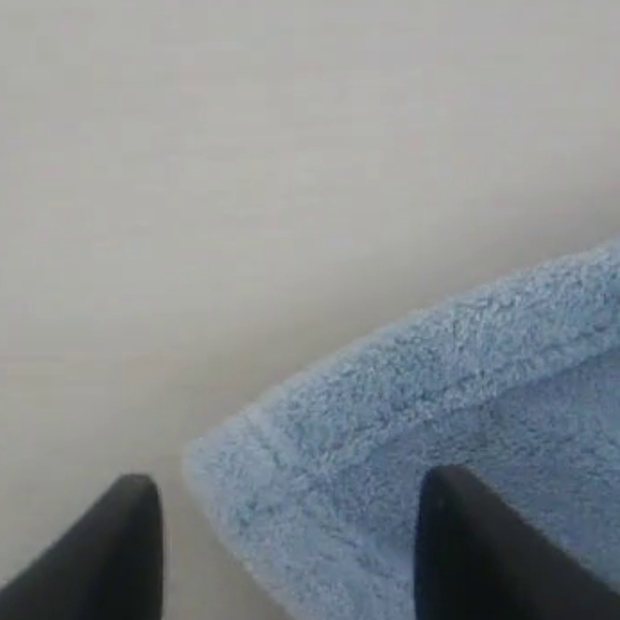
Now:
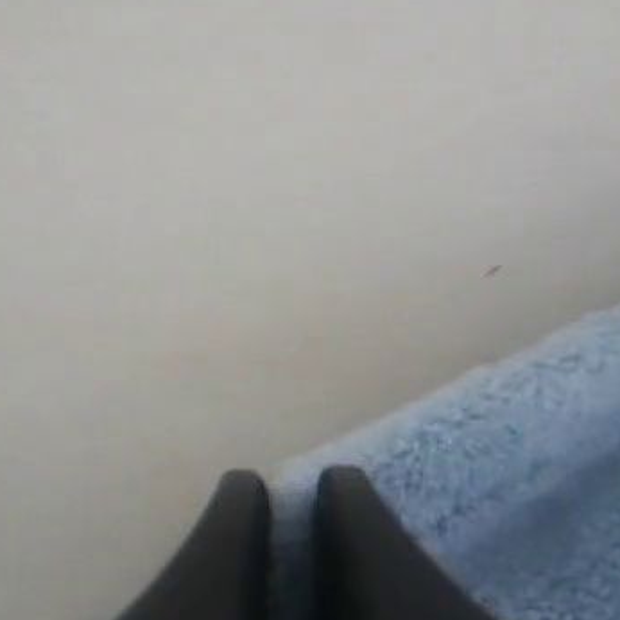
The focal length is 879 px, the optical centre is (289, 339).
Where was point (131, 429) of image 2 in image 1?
[143, 447]
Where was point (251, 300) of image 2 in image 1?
[245, 332]
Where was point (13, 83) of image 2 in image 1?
[39, 154]
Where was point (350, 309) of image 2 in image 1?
[332, 338]
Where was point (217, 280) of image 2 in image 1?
[215, 316]
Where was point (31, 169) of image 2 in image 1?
[55, 226]
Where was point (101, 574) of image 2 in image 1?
hidden
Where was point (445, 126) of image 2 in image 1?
[412, 176]
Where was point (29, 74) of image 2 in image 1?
[53, 146]
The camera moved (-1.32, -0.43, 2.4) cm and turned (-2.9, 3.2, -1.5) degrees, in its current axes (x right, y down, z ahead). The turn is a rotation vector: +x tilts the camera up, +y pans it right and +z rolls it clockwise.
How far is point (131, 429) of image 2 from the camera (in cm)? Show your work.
In image 1: (143, 447)
Lens distortion: small
Corrected for the turn = (143, 447) rotated by (2.9, -3.2, 1.5) degrees = (91, 398)
Parallax in x = 91 - 131 = -40 px
Pixels from centre = 91 - 289 = -198 px
Depth = (focal length * move right - pixels from centre * move ahead) / parallax = (879 * (-1.32) - (-198) * 2.4) / (-40) = (-1160.28 - (-475.2)) / (-40) = -685.08 / (-40) = 17.1 cm
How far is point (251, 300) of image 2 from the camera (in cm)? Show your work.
In image 1: (245, 332)
Lens distortion: small
Corrected for the turn = (245, 332) rotated by (2.9, -3.2, 1.5) degrees = (196, 286)
Parallax in x = 196 - 251 = -55 px
Pixels from centre = 196 - 289 = -93 px
Depth = (focal length * move right - pixels from centre * move ahead) / parallax = (879 * (-1.32) - (-93) * 2.4) / (-55) = (-1160.28 - (-223.2)) / (-55) = -937.08 / (-55) = 17.0 cm
